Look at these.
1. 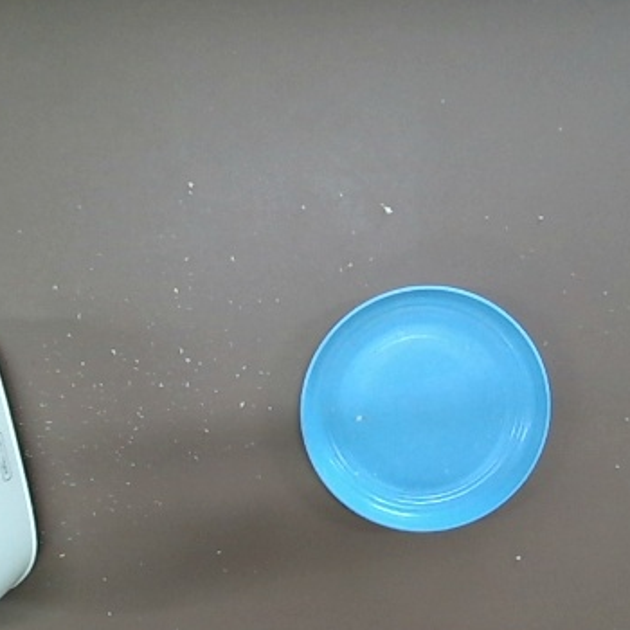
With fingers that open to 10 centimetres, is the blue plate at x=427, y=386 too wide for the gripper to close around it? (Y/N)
Y.

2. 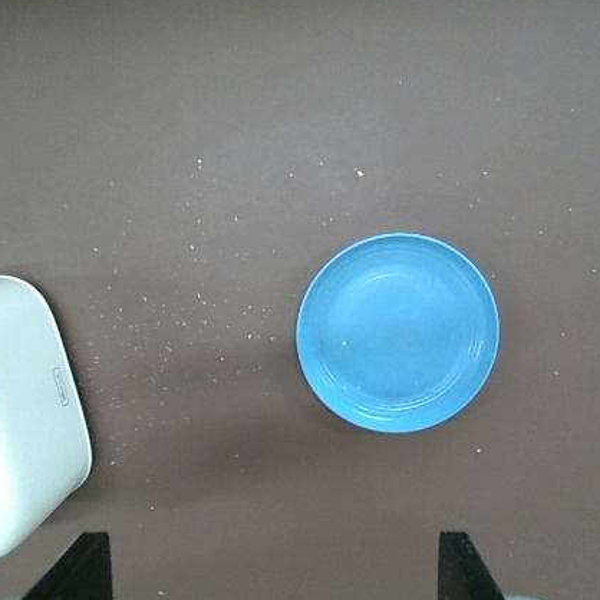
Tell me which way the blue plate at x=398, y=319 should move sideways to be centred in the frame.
Left.

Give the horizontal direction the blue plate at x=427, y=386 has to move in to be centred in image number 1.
Left.

